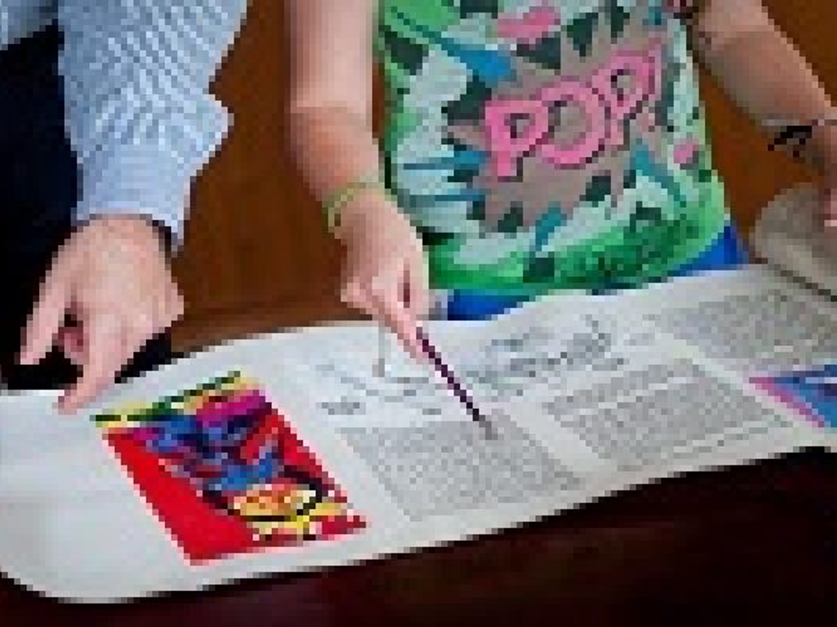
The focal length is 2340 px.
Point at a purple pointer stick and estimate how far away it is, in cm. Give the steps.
Pixel: (454, 384)
Endpoints: (416, 330), (493, 437)
Size in pixels = √((493 − 416)² + (437 − 330)²) = 132 px
Real size ≈ 11.7 cm
Distance = focal length × real size / size in pixels = 2340 × 11.7 / 132 = 207.4 cm
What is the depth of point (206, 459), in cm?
199.1
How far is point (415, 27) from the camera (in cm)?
243.2
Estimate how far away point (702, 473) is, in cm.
196.9
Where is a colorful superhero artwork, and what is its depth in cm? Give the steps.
Pixel: (226, 470)
Endpoints: (104, 414), (355, 530)
Size in pixels = √((355 − 104)² + (530 − 414)²) = 277 px
Real size ≈ 23.3 cm
Distance = focal length × real size / size in pixels = 2340 × 23.3 / 277 = 196.8 cm
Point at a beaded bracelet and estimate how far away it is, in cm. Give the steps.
Pixel: (347, 198)
Endpoints: (327, 216), (379, 179)
Size in pixels = √((379 − 327)² + (216 − 179)²) = 64 px
Real size ≈ 6.0 cm
Distance = focal length × real size / size in pixels = 2340 × 6.0 / 64 = 219.4 cm
